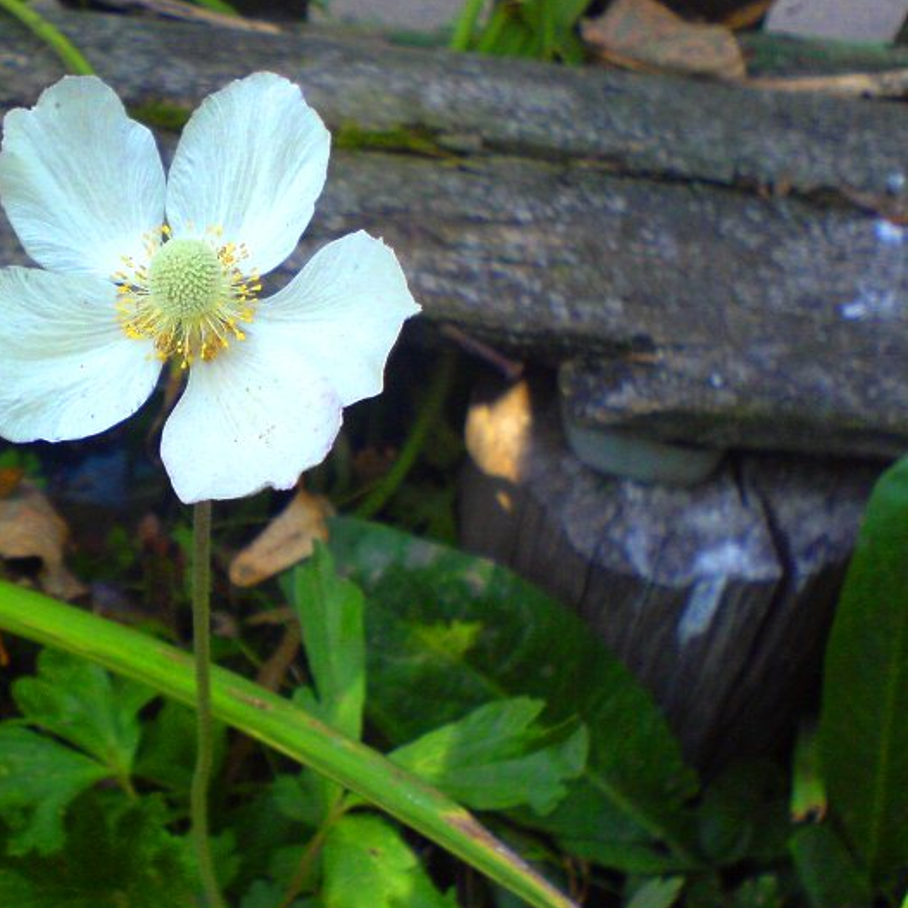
how far the white flower located at (178, 287) from the wood log located at (674, 567) around 5.2 in
Estimate the camera's range to the white flower located at (178, 287). around 8.1 in
hey which is further back, the wood log located at (674, 567) or the flower stem located at (208, 736) the wood log
distance camera pixel (394, 111) around 12.0 in
